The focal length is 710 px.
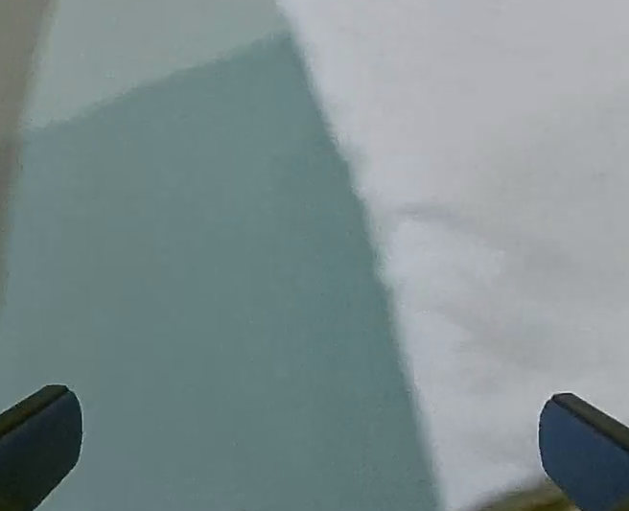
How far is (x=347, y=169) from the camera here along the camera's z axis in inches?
8.91

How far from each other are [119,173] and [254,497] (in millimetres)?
146

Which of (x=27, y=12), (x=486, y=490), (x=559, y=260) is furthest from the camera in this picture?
(x=27, y=12)

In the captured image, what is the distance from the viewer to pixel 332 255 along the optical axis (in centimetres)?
20.8

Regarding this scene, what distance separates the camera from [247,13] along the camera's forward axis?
0.320 m

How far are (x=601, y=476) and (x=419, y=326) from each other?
8.0 cm

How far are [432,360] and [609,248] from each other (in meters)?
0.058

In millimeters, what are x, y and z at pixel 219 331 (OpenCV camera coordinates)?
(-27, 22, 201)

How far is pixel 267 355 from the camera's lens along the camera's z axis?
192 mm

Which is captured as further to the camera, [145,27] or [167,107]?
[145,27]

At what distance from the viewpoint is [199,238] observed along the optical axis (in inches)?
8.98

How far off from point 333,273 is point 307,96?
8.8cm

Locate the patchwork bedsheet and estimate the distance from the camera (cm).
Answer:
(166, 264), 22.5 cm

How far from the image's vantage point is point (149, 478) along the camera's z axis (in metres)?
0.176

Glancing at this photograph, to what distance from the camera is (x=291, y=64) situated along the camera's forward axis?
11.08 inches

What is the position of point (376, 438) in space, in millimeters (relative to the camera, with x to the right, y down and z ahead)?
(15, 44, 168)

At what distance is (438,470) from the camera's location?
15.5cm

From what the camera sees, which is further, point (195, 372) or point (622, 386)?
point (195, 372)
